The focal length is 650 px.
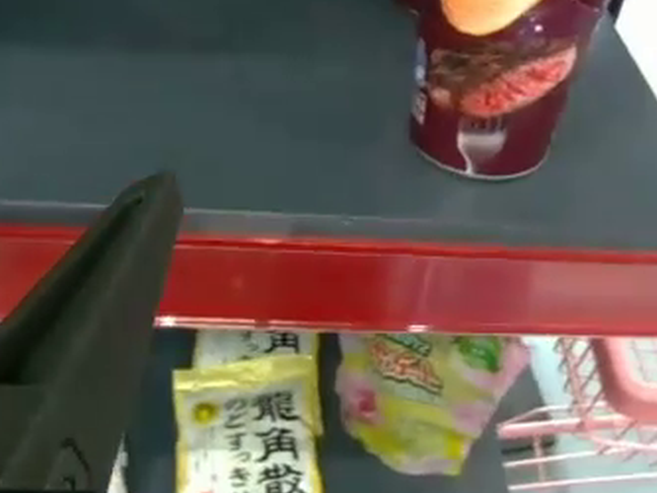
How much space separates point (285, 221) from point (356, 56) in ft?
0.39

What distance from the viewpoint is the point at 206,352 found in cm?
57.3

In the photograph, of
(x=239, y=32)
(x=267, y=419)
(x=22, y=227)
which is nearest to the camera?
(x=22, y=227)

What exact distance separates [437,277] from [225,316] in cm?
9.1

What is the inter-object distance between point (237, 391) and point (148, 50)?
12.33 inches

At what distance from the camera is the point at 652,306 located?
273 mm

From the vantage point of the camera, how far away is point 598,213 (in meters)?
0.27

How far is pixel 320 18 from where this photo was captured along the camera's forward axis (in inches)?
14.14

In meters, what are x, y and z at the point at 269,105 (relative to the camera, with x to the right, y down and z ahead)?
(-0.028, -0.068, 0.310)

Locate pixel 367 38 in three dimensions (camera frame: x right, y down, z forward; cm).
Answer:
(2.2, -11.4, 34.8)

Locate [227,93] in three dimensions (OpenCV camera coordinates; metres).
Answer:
(-0.048, -0.074, 0.314)

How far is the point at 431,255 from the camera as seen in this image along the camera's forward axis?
0.851ft

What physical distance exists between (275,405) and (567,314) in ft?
1.07

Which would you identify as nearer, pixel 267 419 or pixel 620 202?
pixel 620 202

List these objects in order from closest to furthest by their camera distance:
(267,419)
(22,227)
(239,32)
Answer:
(22,227)
(239,32)
(267,419)

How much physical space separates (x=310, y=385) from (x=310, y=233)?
324 millimetres

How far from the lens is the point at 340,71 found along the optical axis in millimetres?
327

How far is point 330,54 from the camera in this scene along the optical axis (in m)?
0.34

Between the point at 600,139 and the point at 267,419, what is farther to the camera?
the point at 267,419

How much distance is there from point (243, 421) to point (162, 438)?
0.223 feet

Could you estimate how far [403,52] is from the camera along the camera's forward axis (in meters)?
0.34

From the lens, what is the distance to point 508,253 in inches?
10.16
